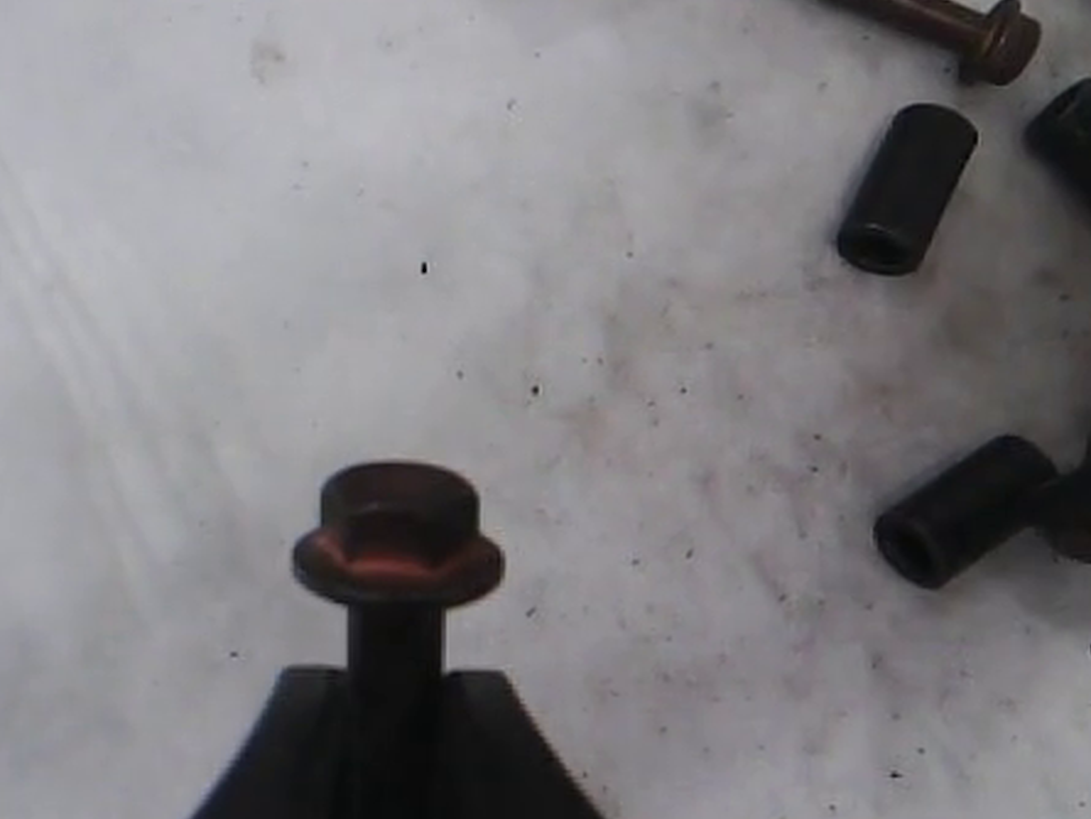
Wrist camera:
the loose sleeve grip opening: 1.8 cm.
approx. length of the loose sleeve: 3.7 cm.
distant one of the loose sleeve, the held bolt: The loose sleeve.
